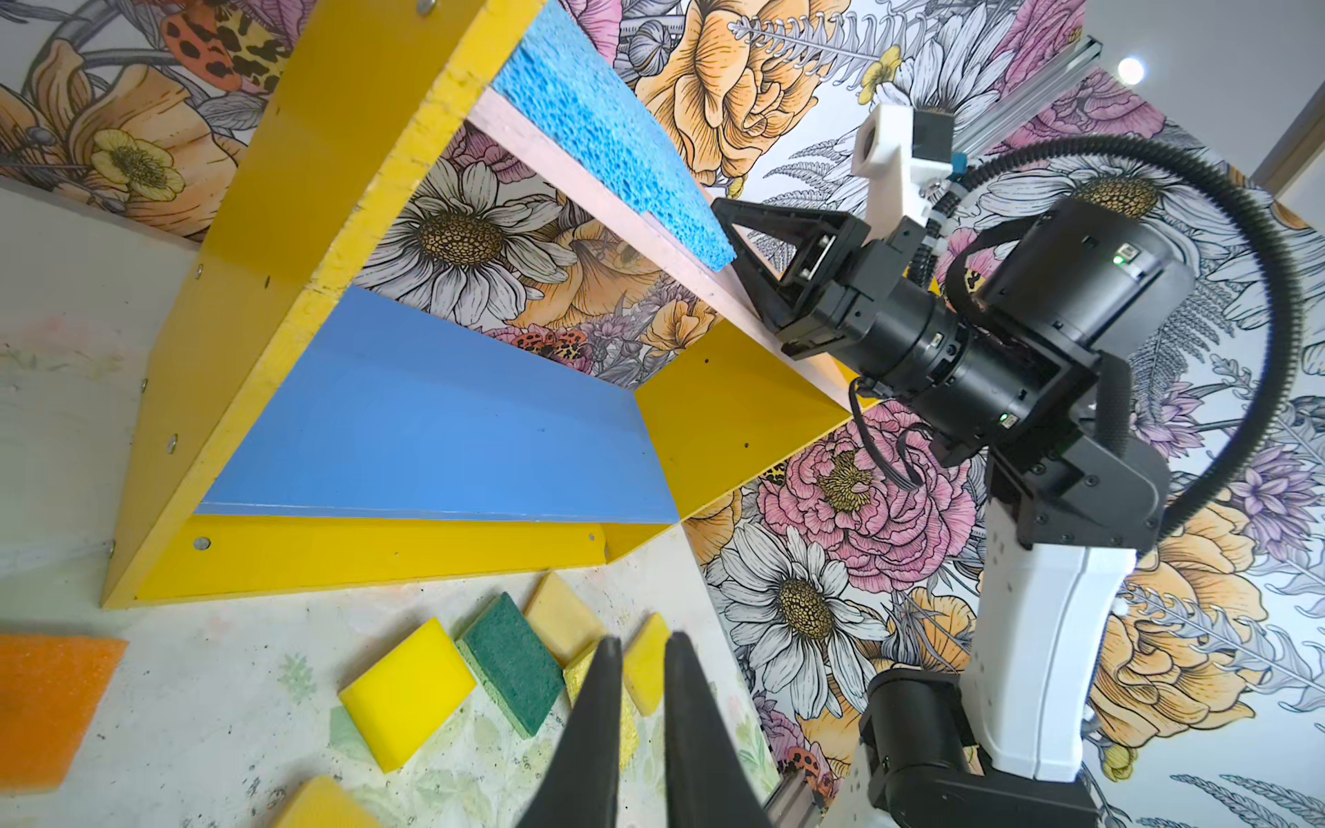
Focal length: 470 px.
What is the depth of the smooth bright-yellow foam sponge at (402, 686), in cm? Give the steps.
True span: about 7.2 cm
Edges: (380, 659), (437, 728)
Span in the image = sqrt((437 - 380)^2 + (728 - 659)^2) = 89 px
Depth = focal length * true span / span in the image = 470 * 7.2 / 89 = 38.0 cm
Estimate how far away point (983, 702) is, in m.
0.317
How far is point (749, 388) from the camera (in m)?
0.605
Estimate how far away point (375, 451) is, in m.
0.342
